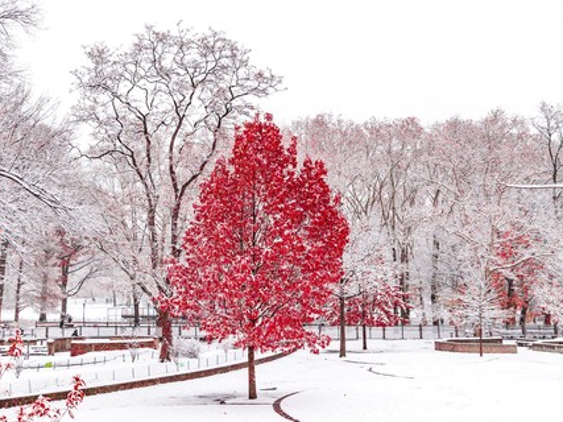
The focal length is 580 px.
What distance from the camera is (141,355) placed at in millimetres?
29637

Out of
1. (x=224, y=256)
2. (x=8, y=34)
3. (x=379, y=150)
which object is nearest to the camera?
(x=8, y=34)

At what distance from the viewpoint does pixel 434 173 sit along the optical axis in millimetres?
50901

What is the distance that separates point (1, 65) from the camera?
14885 mm

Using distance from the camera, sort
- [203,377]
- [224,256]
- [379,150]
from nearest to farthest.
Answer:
[224,256] → [203,377] → [379,150]

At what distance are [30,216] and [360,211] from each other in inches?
1526

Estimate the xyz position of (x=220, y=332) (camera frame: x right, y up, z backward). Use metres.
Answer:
(-1.79, -3.59, -17.09)

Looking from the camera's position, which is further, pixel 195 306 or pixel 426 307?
pixel 426 307

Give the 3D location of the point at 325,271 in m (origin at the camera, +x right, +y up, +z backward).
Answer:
(1.27, -1.76, -17.13)

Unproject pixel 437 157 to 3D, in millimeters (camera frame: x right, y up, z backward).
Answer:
(12962, 4455, -48985)

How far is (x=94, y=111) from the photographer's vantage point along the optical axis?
88.0 ft

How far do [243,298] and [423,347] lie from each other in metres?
27.9

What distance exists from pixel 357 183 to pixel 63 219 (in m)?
38.4

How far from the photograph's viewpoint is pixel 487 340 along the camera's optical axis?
132ft

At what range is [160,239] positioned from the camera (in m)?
30.7

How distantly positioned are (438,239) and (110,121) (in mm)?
33075

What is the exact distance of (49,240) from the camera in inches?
1719

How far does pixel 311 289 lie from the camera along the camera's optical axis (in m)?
17.1

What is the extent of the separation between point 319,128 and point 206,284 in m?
34.8

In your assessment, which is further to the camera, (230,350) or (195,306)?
(230,350)

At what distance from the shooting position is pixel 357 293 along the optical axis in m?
35.8

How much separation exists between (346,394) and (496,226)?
28.6m

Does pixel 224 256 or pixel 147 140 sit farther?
pixel 147 140
